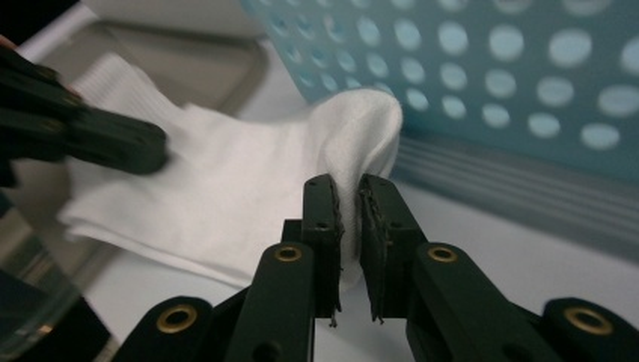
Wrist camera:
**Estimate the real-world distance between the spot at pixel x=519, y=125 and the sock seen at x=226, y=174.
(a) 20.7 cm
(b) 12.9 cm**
b

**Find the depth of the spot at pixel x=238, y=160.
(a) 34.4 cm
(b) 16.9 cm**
b

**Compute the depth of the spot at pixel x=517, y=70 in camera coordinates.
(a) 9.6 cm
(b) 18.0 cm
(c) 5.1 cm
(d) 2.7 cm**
a

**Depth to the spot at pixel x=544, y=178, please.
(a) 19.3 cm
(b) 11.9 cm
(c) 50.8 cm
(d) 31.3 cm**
b

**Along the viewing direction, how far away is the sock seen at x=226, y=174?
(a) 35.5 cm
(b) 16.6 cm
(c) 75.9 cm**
b

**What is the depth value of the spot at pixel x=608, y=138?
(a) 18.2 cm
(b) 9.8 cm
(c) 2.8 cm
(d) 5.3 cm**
b

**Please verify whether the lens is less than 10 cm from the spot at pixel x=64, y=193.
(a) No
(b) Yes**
a

